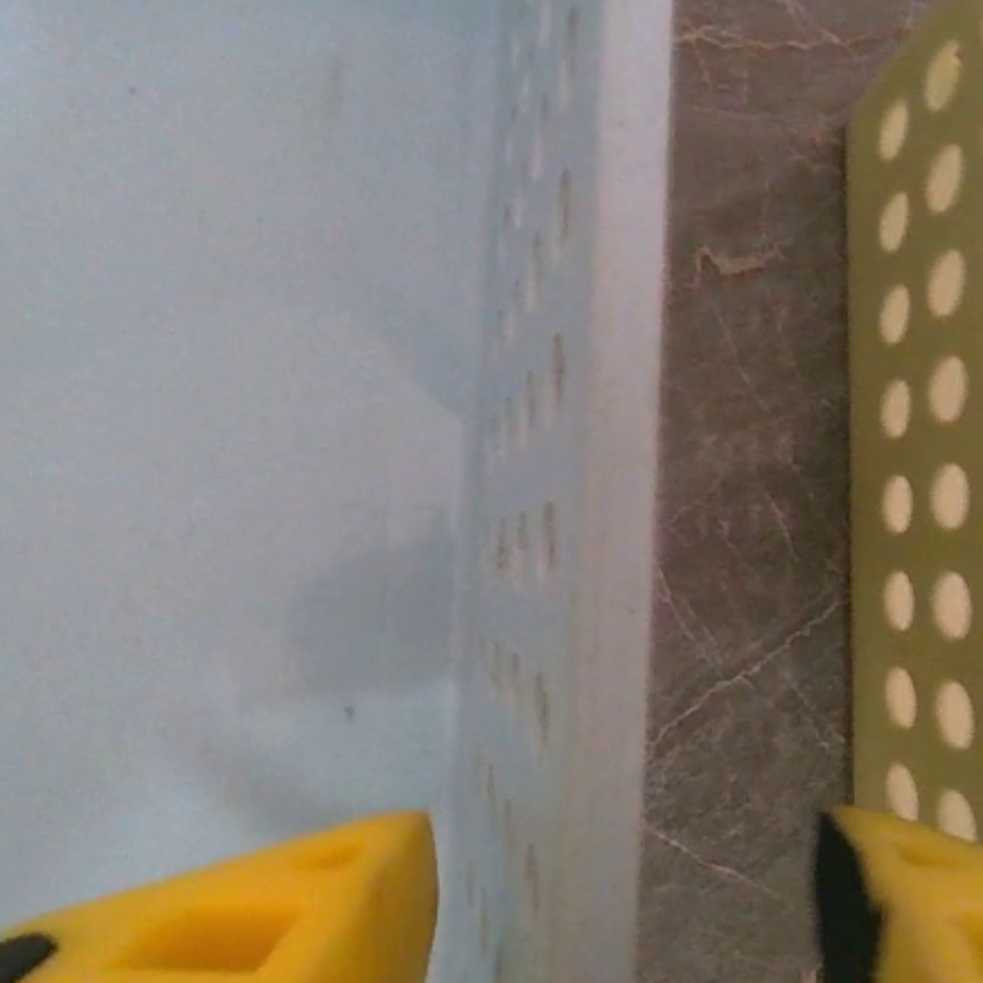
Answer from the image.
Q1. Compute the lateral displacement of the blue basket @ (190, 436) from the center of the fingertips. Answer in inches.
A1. Left: 2.7 inches

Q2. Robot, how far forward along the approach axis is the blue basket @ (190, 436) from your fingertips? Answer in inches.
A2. 2.4 inches

